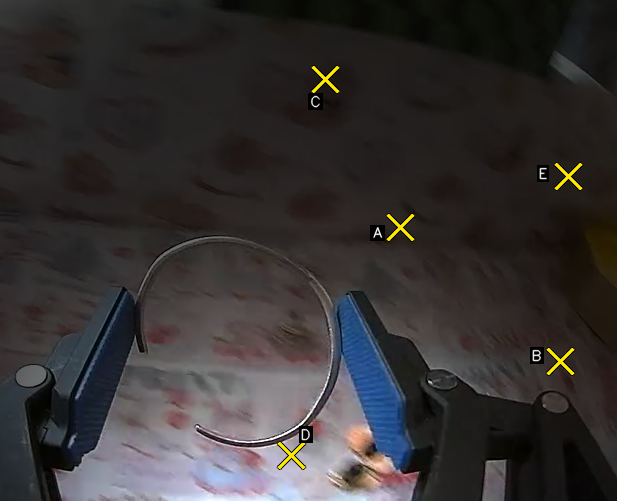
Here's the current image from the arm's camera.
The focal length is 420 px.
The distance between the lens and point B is 10.7 in.
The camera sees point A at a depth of 12.2 in.
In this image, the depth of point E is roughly 11.9 in.
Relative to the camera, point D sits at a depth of 7.4 in.
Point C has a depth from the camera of 8.3 in.
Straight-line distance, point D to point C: 7.7 in.
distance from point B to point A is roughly 6.8 in
